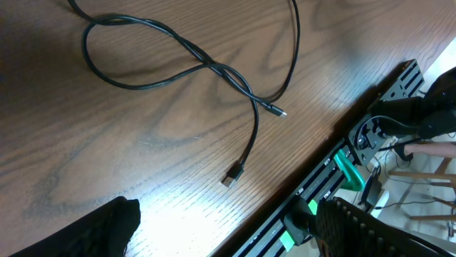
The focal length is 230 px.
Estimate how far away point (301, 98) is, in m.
0.371
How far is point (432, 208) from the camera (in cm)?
211.9
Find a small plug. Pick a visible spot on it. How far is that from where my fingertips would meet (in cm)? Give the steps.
Where the fingertips would meet: at (227, 210), depth: about 9.5 cm
Small plug: at (236, 170), depth: about 30.6 cm
Ahead = object depth - fingertip depth = 30.6 - 9.5 = 21.1 cm
Right of the fingertips: about 1.0 cm
Down from the fingertips: about 2.1 cm
Straight-line distance = sqrt(ahead^2 + right^2 + down^2) = sqrt(21.1^2 + 1.0^2 + 2.1^2) = 21.2 cm
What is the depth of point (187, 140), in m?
0.282
